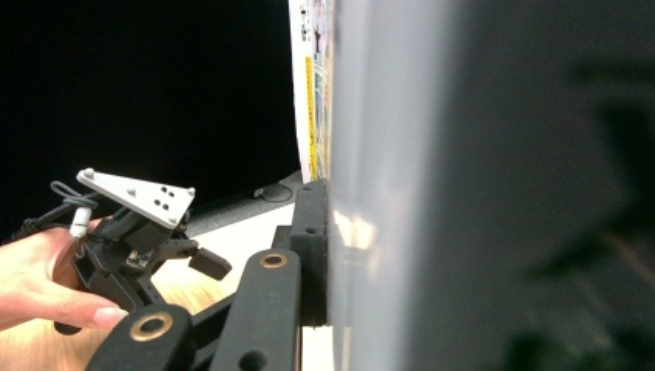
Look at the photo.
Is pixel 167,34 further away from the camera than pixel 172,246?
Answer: yes
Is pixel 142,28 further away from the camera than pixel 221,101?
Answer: no
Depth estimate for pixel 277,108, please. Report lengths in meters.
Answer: 1.51 m
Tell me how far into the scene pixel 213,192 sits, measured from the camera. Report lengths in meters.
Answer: 1.50 m
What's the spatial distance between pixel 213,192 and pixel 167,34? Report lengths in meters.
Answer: 0.66 m
